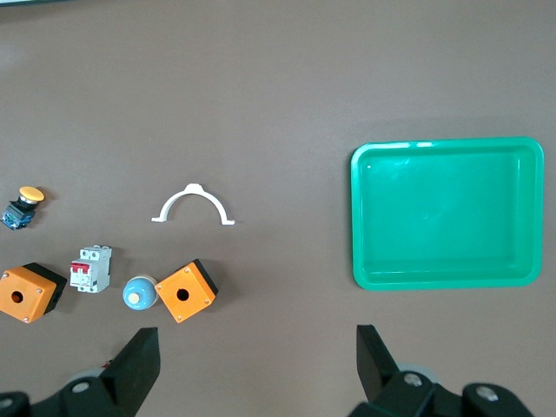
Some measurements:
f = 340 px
camera range to the green tray near column 447, row 214 = 61.4cm.
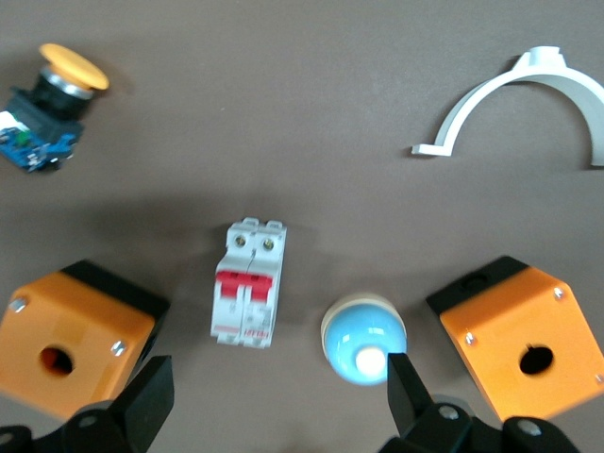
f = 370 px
camera range to the spot at column 186, row 301 = 28.3cm.
